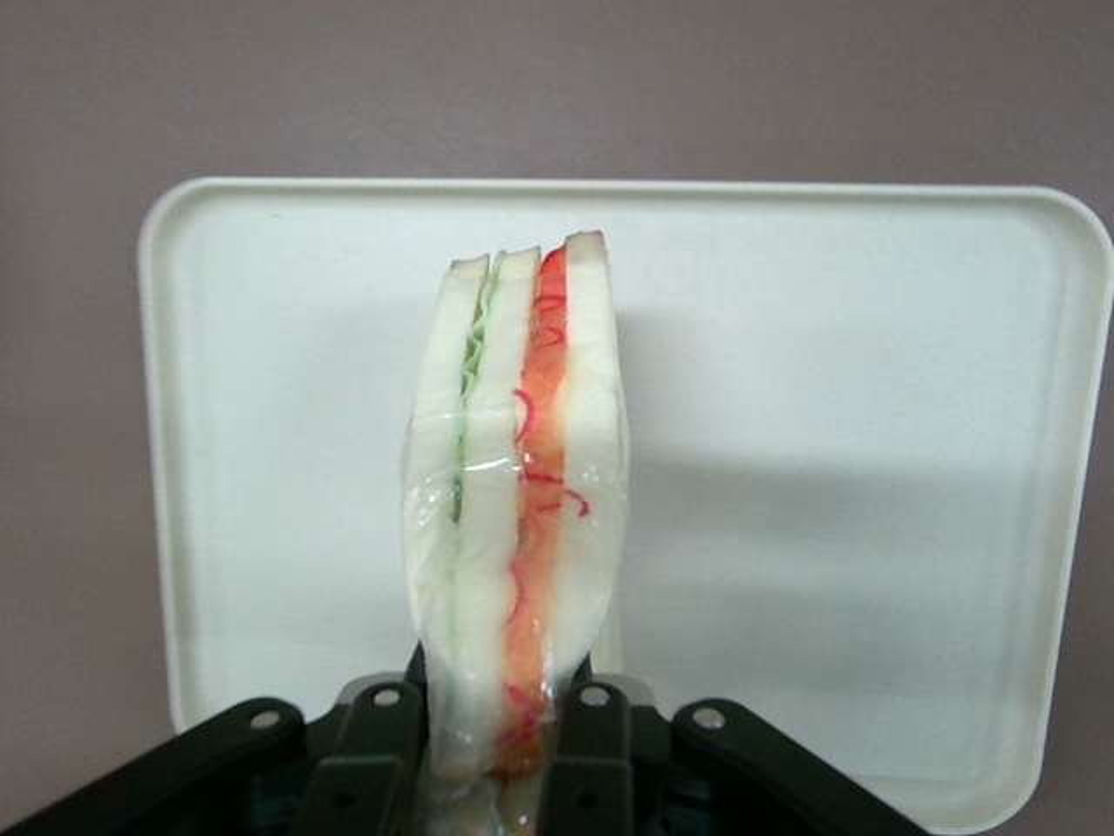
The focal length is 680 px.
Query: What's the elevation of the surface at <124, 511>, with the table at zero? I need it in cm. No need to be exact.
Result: 0 cm.
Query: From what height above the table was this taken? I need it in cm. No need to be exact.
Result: 28 cm.
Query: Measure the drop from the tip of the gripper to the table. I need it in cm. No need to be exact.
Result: 13 cm.
